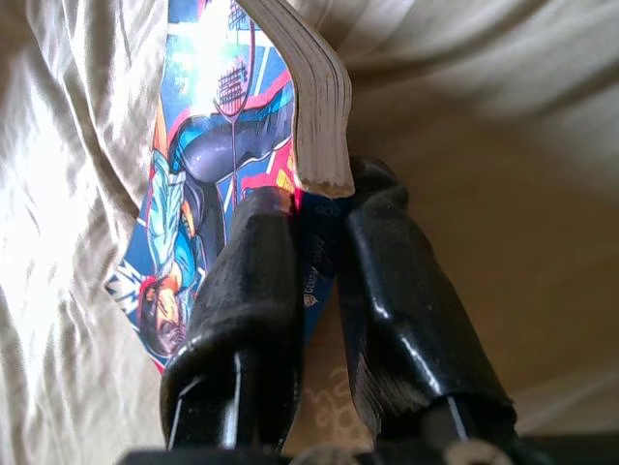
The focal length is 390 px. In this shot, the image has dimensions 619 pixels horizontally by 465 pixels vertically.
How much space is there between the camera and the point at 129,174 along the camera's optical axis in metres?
0.24

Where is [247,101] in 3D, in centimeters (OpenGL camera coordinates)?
(-2.0, 4.4, -13.3)

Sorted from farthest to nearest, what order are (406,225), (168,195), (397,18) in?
(168,195) → (397,18) → (406,225)

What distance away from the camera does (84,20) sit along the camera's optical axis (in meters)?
0.30

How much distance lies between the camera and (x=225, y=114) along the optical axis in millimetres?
149

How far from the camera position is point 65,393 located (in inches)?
11.75

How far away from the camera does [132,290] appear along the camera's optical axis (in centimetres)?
26.8

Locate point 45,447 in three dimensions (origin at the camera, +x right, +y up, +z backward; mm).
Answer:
(-216, -181, -320)

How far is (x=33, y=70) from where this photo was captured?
363 mm

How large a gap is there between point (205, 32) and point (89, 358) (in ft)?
0.78

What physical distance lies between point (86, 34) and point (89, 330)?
0.735ft

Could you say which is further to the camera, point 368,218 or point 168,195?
point 168,195

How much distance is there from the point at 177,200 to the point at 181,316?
0.07 m

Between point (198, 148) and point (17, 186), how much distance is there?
1.019ft

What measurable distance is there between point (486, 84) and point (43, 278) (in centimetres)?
36.4

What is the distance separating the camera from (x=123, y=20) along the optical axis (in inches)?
10.24

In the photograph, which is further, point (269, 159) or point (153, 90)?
point (153, 90)

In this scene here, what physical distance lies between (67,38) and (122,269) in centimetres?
20.2

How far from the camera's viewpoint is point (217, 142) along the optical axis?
159mm

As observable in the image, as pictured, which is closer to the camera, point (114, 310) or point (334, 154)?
point (334, 154)

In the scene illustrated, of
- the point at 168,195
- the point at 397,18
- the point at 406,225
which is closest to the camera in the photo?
the point at 406,225

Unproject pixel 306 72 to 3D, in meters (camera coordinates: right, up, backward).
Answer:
(0.000, 0.040, -0.098)

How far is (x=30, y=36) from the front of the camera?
0.37 meters
